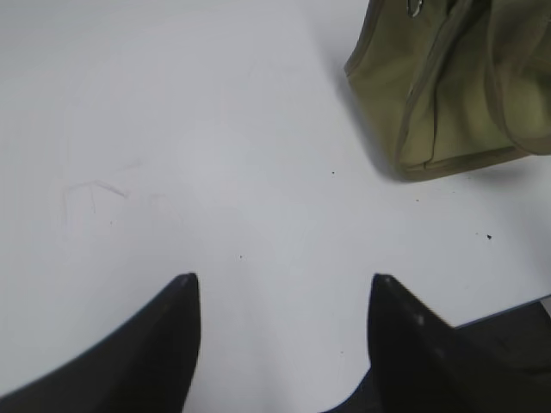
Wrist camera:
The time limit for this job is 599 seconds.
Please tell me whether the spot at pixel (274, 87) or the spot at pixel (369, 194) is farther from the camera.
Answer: the spot at pixel (274, 87)
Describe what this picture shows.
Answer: A mostly bare white surface with a few scuffs and specks, an olive-brown item that looks like fabric at the upper right, and two dark gripper fingers at the bottom.
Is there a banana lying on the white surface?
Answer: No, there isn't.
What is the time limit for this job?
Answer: 599 seconds
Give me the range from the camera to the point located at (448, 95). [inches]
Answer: 13.2 inches
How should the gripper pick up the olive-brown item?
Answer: Gently pinch it by an edge.
